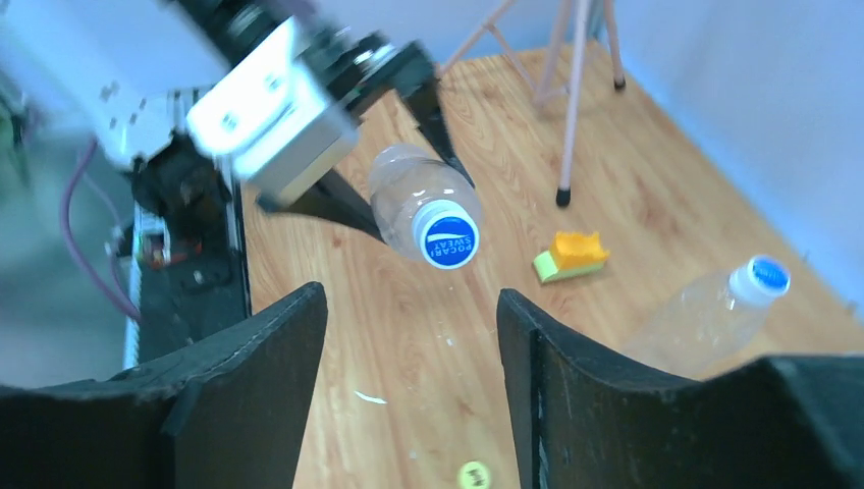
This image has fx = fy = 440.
If a fog effect that thickens with distance were added to this image, which of the yellow cap @ (472, 468) or the white cap @ (445, 229) would look more washed out?
(A) the yellow cap
(B) the white cap
(A)
After a quarter turn clockwise of the image, which of the white cap @ (445, 229) or the yellow cap @ (472, 468) lies closer to the left edge?
(A) the yellow cap
(B) the white cap
(A)
